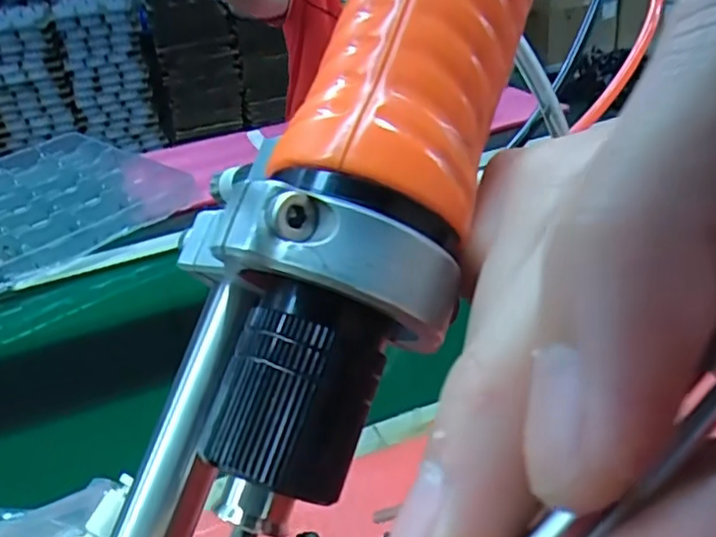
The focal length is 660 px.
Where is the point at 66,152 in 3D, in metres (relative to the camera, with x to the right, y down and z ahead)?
(-0.504, -0.201, 1.126)

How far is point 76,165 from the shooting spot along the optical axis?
107.1 cm

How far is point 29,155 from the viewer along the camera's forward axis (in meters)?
1.12

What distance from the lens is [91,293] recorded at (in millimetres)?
829

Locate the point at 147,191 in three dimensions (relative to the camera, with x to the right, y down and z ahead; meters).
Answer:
(-0.317, -0.116, 0.981)

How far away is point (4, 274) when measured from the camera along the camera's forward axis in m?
0.78

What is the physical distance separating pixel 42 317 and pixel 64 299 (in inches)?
1.30

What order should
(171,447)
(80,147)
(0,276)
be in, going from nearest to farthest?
(171,447) < (0,276) < (80,147)

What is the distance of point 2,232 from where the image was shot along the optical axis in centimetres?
87.1

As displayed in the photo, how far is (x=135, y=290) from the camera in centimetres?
84.7

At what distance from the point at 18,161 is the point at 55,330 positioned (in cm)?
44.1

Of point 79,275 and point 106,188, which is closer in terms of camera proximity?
point 79,275

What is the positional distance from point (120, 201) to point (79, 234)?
119 millimetres

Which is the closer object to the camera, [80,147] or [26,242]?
[26,242]

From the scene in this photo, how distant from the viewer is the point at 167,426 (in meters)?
0.11

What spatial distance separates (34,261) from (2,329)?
3.49 inches

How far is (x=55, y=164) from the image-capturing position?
1.10 meters

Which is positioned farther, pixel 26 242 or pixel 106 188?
pixel 106 188

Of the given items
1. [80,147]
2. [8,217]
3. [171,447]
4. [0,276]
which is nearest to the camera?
[171,447]

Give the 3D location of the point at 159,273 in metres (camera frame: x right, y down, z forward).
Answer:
(-0.258, 0.007, 0.847)

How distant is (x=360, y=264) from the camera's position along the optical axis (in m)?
0.09

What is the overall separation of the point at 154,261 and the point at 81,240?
0.09m

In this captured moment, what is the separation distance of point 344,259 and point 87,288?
812 millimetres
